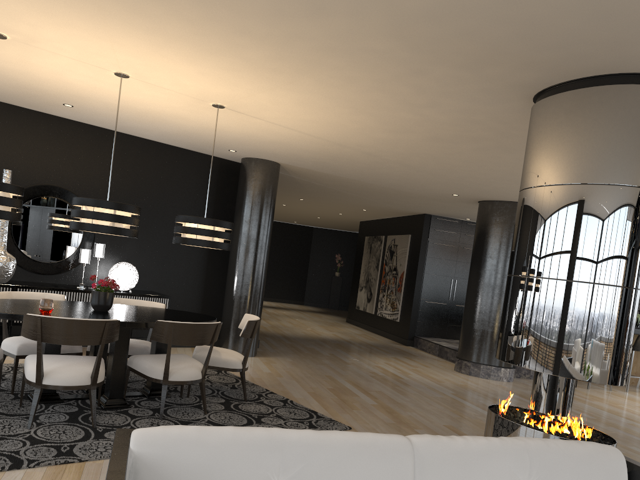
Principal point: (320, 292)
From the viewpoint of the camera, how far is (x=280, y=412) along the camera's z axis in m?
5.00

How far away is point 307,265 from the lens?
19113mm

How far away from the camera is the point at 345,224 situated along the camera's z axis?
53.3ft

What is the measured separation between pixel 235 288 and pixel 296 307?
10312 mm

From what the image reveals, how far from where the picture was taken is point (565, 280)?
11.2 ft

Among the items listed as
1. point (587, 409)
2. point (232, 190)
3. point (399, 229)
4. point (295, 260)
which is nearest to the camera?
point (587, 409)

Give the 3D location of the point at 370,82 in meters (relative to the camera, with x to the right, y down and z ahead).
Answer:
(0.36, -1.51, 3.97)

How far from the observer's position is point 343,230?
19.1 m

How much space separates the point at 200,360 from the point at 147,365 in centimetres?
70

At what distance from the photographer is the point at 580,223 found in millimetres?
3356

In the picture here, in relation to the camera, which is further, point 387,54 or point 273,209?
point 273,209

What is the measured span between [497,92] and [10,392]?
175 inches

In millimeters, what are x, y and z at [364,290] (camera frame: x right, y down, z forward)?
(1119, -64, 13814)

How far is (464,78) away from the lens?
3664 mm

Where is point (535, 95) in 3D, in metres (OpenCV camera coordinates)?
(1.48, -1.36, 3.80)

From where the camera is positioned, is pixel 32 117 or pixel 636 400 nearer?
pixel 32 117

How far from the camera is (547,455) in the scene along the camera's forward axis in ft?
6.98

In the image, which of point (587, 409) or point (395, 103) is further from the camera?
point (587, 409)

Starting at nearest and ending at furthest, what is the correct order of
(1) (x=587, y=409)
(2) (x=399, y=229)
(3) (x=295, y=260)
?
(1) (x=587, y=409) < (2) (x=399, y=229) < (3) (x=295, y=260)

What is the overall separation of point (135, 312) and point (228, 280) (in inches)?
113

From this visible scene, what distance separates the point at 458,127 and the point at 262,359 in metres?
4.21

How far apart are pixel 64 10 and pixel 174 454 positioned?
3035 millimetres

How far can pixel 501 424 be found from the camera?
3.70 metres
